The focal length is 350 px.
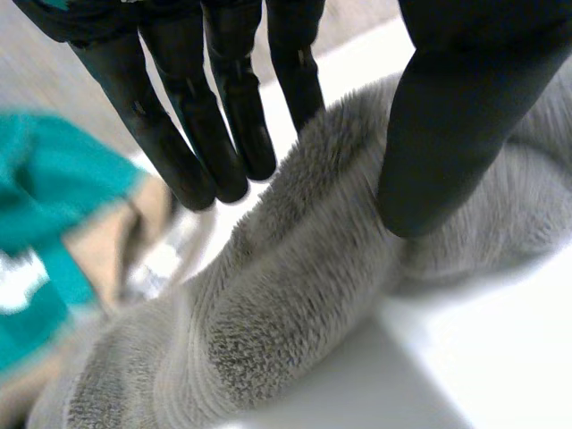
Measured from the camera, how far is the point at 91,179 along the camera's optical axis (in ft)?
1.10

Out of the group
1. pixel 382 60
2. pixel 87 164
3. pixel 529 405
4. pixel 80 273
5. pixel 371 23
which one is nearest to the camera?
pixel 529 405

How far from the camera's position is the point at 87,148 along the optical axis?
37.2 centimetres

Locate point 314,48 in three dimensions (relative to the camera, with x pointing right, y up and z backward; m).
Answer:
(0.053, 0.328, -0.679)

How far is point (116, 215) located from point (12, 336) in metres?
0.11

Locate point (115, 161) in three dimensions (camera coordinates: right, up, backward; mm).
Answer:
(-185, 61, -377)

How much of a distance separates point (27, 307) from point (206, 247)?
0.13 metres

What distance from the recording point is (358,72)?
502 mm

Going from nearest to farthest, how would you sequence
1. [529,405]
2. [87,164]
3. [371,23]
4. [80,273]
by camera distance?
[529,405], [80,273], [87,164], [371,23]

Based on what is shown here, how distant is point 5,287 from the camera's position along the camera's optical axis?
25.9cm

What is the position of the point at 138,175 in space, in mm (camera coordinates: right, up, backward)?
(-158, 44, -371)

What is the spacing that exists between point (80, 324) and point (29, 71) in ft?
1.66

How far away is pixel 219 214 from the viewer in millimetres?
303

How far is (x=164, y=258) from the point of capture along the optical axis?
0.914ft

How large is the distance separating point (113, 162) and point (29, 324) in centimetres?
18.6

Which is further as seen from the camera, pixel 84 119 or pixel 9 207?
pixel 84 119

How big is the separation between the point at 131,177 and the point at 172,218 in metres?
0.08

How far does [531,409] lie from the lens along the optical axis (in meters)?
0.13

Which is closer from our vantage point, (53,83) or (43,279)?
(43,279)

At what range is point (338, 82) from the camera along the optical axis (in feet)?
1.66

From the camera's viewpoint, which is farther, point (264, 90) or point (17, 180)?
point (264, 90)

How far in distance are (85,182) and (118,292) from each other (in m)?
0.14

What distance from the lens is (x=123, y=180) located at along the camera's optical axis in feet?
1.16
